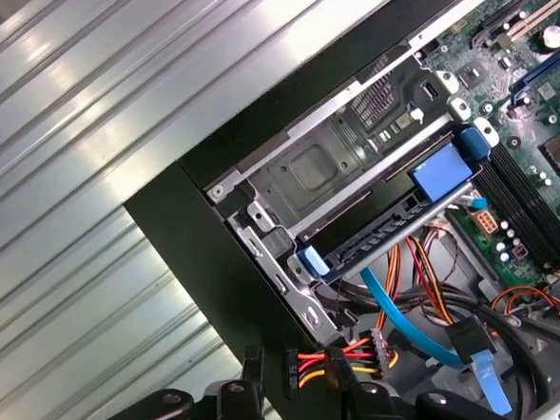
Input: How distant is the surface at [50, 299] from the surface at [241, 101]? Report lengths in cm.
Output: 26.9cm
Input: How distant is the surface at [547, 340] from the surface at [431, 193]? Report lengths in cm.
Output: 18.6cm
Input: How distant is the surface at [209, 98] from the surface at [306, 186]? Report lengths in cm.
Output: 12.6cm
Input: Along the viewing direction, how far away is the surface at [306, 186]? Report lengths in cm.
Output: 35.5cm
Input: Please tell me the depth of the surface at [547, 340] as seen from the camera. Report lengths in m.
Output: 0.286m
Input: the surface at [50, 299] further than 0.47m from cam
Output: No
